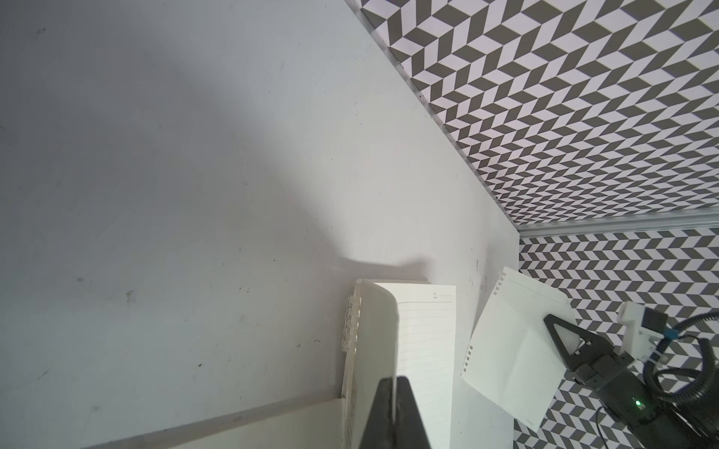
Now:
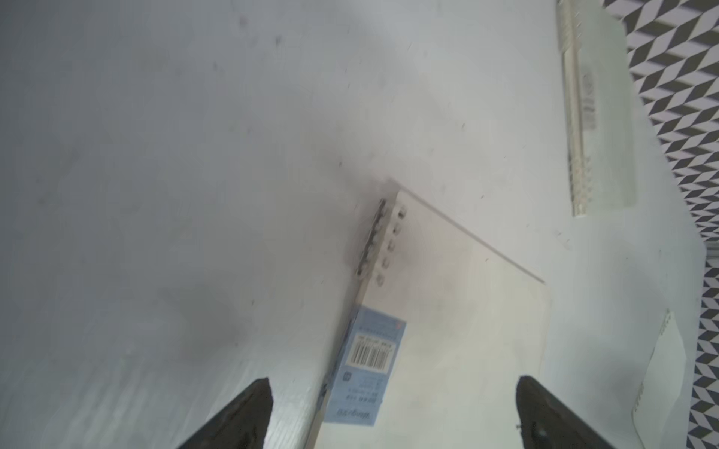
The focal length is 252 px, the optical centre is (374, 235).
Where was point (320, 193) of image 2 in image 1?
out of view
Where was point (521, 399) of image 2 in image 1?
on the gripper
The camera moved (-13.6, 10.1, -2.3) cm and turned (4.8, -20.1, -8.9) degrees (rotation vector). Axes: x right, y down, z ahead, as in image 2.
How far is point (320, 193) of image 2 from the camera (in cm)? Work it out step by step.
Same point in image 1: out of view, so can't triangulate
Depth ≈ 13.8 cm
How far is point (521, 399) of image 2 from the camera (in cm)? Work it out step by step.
Same point in image 1: it moves with the camera, so can't triangulate
Depth ≈ 8.3 cm
